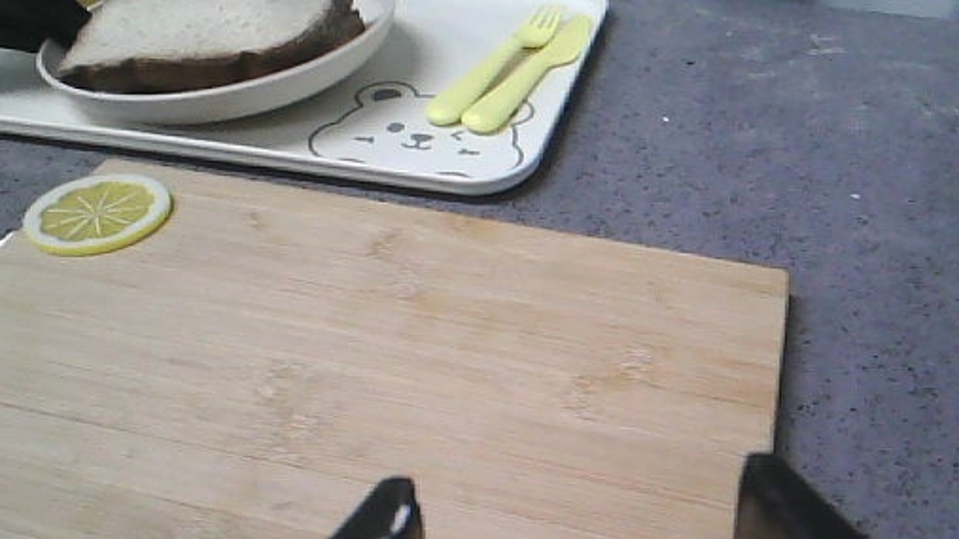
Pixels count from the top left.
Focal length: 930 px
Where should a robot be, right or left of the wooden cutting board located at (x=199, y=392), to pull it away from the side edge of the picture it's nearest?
right
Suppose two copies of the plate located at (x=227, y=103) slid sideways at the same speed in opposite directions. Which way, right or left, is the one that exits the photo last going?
right
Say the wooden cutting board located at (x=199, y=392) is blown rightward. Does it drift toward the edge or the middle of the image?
the middle
